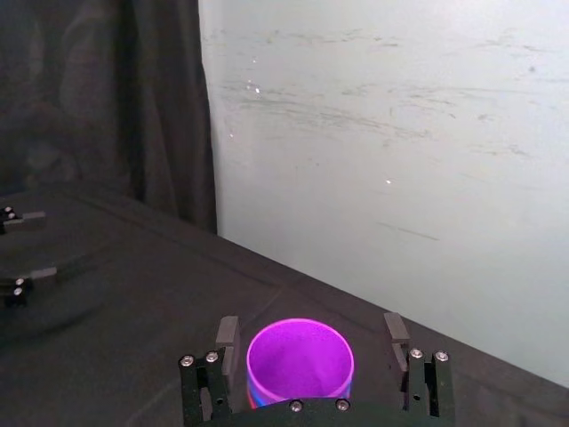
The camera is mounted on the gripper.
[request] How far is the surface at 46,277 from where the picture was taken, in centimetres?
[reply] Relative to the camera, the surface at 46,277 sits at a depth of 30 centimetres.
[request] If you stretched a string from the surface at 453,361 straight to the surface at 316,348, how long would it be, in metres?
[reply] The 3D distance between the surface at 453,361 and the surface at 316,348 comes to 0.17 metres.
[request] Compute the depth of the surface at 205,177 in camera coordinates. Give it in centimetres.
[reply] The surface at 205,177 sits 85 centimetres from the camera.
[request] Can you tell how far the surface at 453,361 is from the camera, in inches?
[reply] In camera coordinates, the surface at 453,361 has a depth of 13 inches.
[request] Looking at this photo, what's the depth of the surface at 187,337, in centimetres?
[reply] The range from the camera to the surface at 187,337 is 36 centimetres.
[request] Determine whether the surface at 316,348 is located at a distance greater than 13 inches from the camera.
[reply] no
